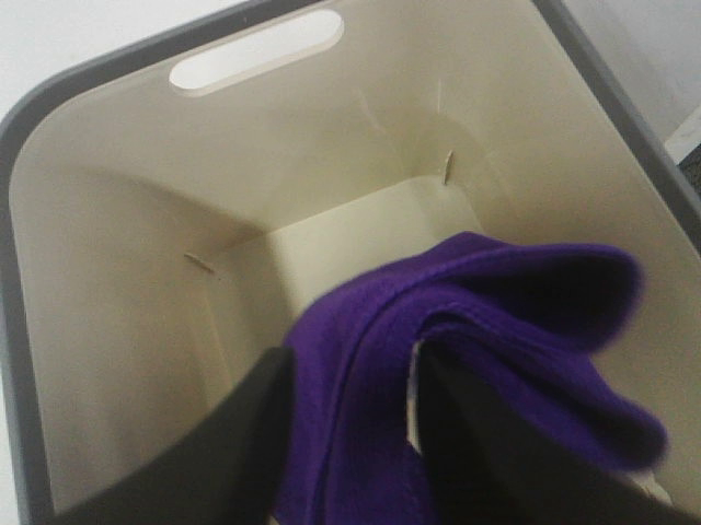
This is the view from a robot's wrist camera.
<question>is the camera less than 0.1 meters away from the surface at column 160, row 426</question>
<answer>No.</answer>
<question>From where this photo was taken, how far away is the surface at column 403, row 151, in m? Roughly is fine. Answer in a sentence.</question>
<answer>The distance from the camera to the surface at column 403, row 151 is 0.39 meters.</answer>
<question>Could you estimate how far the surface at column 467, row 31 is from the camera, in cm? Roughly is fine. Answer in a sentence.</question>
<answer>The estimated depth of the surface at column 467, row 31 from the camera is 29 centimeters.</answer>
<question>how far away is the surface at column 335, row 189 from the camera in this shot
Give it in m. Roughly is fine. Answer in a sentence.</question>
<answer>In camera coordinates, the surface at column 335, row 189 has a depth of 0.40 meters.</answer>
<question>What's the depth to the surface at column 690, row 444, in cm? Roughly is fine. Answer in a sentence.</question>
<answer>The distance from the camera to the surface at column 690, row 444 is 26 centimeters.</answer>
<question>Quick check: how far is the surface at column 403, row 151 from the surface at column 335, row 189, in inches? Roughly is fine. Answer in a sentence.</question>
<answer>From the surface at column 403, row 151 to the surface at column 335, row 189 it is 2 inches.</answer>
